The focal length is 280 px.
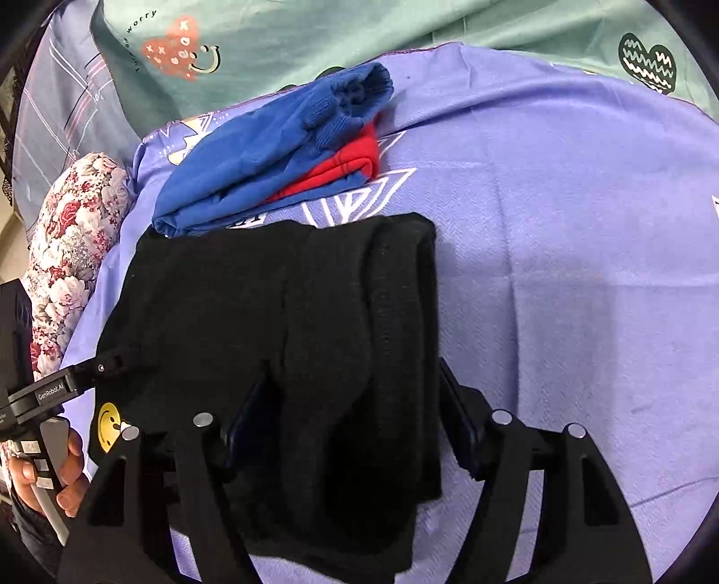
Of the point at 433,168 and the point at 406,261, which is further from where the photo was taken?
the point at 433,168

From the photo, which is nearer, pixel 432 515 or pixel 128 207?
pixel 432 515

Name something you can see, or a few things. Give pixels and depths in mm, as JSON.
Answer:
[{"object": "blue garment", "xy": [279, 148], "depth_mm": 164}]

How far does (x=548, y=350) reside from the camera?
4.23 inches

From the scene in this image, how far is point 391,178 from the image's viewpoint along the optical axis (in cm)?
18.0

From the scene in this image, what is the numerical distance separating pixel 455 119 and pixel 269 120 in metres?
0.16

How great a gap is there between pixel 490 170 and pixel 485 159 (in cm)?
1.1

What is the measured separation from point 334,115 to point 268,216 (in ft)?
0.30

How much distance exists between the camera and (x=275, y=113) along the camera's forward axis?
0.696 feet

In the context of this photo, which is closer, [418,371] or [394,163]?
[418,371]

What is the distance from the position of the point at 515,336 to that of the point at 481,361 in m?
0.02

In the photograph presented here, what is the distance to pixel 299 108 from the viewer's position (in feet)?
0.54

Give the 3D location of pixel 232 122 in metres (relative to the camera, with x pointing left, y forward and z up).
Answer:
(0.133, 0.233, 0.184)

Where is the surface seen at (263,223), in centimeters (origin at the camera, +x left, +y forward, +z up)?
(7.1, 20.0, 5.4)

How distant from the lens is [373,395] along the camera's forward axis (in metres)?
0.10

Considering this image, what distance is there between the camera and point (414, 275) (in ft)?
0.36

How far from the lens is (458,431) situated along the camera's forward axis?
0.261 ft

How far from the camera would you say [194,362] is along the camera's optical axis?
0.14 meters
